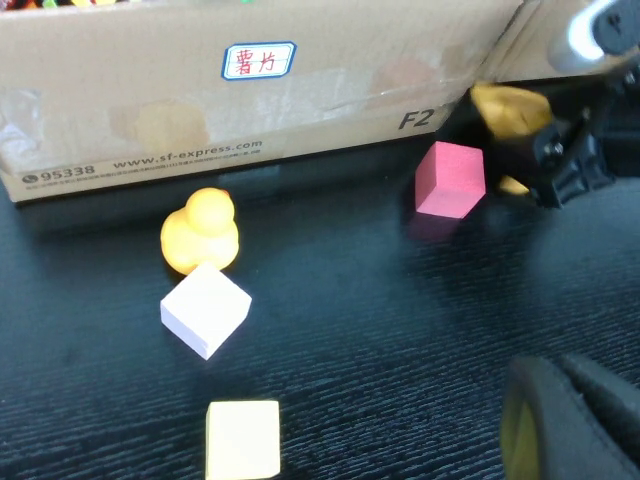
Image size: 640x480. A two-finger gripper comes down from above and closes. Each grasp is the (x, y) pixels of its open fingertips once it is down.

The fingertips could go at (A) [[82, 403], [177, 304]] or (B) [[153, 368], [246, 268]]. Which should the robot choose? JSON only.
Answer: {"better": "B", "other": "finger_hits_object"}

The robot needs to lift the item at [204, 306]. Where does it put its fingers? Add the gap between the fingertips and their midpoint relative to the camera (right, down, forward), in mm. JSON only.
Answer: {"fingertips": [[168, 286], [241, 349]], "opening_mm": 60, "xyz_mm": [-67, 42, 364]}

